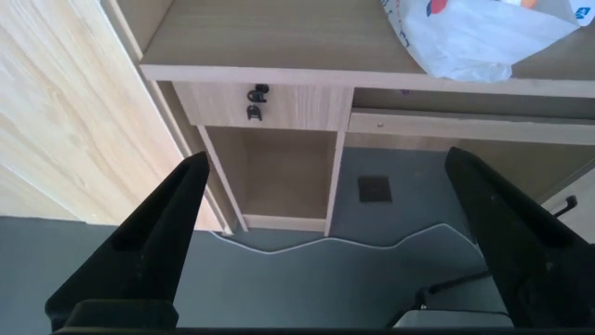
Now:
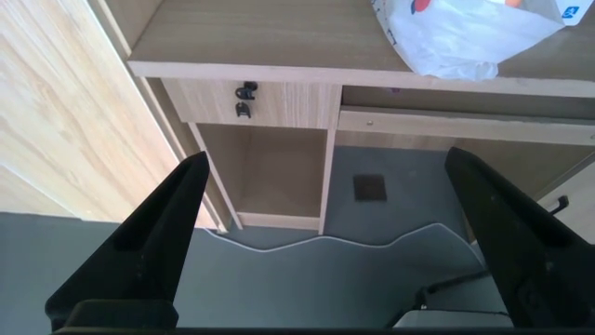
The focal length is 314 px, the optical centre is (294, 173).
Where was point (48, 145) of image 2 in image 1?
[56, 149]
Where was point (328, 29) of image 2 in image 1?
[339, 31]
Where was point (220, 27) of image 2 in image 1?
[231, 30]
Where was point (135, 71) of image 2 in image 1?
[146, 74]
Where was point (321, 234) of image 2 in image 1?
[326, 235]
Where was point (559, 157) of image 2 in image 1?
[567, 158]
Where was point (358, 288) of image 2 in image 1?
[365, 289]
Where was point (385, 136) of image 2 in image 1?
[389, 137]
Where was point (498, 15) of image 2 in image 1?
[514, 16]
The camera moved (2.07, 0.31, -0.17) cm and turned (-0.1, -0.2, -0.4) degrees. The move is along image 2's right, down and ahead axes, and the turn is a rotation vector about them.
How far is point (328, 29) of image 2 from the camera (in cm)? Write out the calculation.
Same point in image 1: (339, 31)
Lens distortion: small
Corrected for the turn = (339, 31) rotated by (0.1, 0.2, 0.4) degrees = (341, 31)
Shift in x = 341 - 328 = 13 px
Pixels from centre = 341 - 294 = 47 px
Depth = (focal length * move right - pixels from centre * move ahead) / shift = (314 * 2.07 - 47 * (-0.17)) / 13 = (649.98 - (-7.99)) / 13 = 657.97 / 13 = 50.6 cm
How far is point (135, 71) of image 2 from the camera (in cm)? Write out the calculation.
Same point in image 1: (146, 74)
Lens distortion: small
Corrected for the turn = (146, 74) rotated by (0.1, 0.2, 0.4) degrees = (148, 73)
Shift in x = 148 - 135 = 13 px
Pixels from centre = 148 - 294 = -146 px
Depth = (focal length * move right - pixels from centre * move ahead) / shift = (314 * 2.07 - (-146) * (-0.17)) / 13 = (649.98 - 24.82) / 13 = 625.16 / 13 = 48.1 cm
